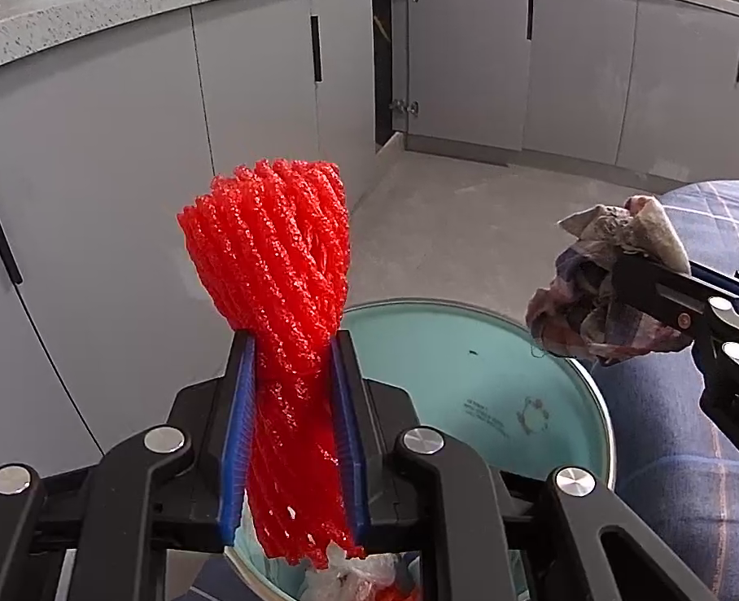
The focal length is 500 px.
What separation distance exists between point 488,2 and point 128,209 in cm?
145.4

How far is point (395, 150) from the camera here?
1824 mm

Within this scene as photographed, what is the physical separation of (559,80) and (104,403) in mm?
1683

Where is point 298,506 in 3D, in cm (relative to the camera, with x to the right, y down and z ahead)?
(-1.6, 5.3, 12.0)

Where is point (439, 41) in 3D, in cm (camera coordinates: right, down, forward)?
(28.0, -91.0, 162.1)

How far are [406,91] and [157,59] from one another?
1378 mm

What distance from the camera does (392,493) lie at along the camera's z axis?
0.07m

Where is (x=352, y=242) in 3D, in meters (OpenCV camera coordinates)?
(-0.048, -0.168, 1.452)

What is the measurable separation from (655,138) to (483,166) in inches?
27.42

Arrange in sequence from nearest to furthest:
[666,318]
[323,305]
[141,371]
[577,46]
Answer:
[323,305] → [666,318] → [141,371] → [577,46]

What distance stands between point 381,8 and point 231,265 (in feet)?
5.86

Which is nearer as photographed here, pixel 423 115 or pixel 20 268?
pixel 20 268

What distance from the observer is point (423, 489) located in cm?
7.6

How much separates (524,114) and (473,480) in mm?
1852

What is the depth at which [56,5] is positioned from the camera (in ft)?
1.22

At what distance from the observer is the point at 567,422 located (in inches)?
11.33

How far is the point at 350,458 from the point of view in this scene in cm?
8.2

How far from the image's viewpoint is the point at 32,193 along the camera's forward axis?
0.45 metres

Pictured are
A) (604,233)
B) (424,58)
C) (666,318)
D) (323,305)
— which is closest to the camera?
(323,305)

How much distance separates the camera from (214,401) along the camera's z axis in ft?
0.30

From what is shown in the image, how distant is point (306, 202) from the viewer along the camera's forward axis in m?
0.12

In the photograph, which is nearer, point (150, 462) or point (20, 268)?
point (150, 462)

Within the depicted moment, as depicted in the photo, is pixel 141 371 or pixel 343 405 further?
pixel 141 371
